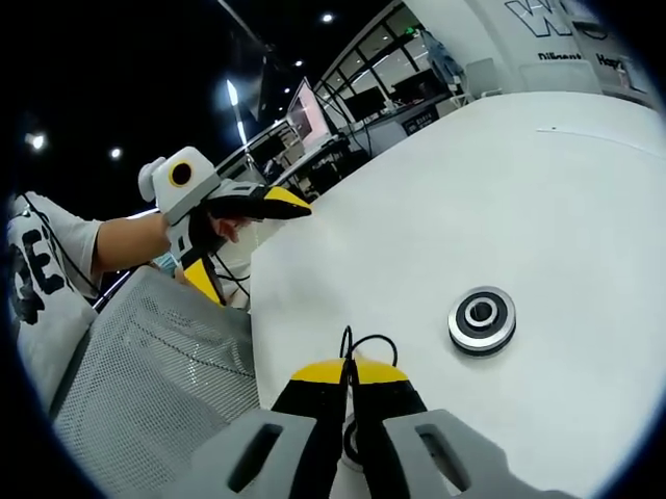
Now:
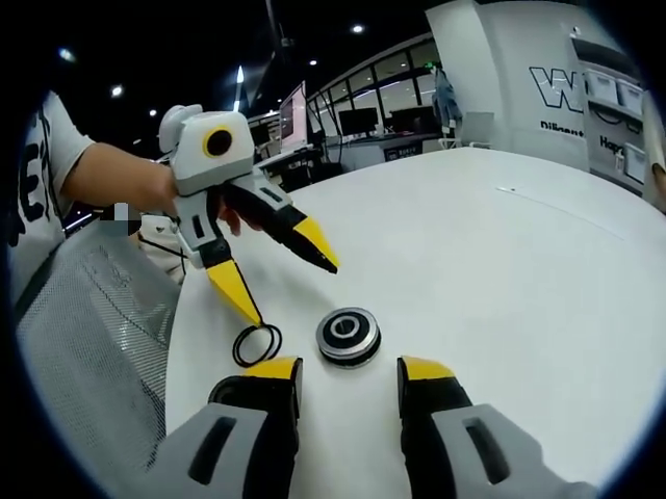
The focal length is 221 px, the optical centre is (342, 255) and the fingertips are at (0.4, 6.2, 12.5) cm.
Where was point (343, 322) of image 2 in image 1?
[478, 307]
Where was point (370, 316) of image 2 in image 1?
[506, 296]
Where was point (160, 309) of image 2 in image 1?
[230, 341]
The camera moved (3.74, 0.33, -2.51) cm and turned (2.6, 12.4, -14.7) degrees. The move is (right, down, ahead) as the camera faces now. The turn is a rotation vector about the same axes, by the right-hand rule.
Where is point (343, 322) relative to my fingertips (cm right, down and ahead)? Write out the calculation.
Match in image 1: (478, 307)
Lens distortion: too large to triangulate
Depth by eye ≈ 14.3 cm
Right of the camera ≈ 0.1 cm
Down from the camera ≈ 4.5 cm
From the fingertips = (right, down, depth) - fingertips = (0.1, 4.5, 14.3) - (0.4, 6.2, 12.5) = (-0.3, -1.7, 1.8) cm
Between the fingers? no
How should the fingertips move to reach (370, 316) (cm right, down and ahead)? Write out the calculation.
Match in image 1: (506, 296)
Lens distortion: too large to triangulate
Depth by eye ≈ 14.3 cm
Right of the camera ≈ 1.9 cm
Down from the camera ≈ 4.1 cm
From the fingertips = (right, down, depth) - fingertips = (1.9, 4.1, 14.3) - (0.4, 6.2, 12.5) = (1.5, -2.1, 1.8) cm
Between the fingers? no
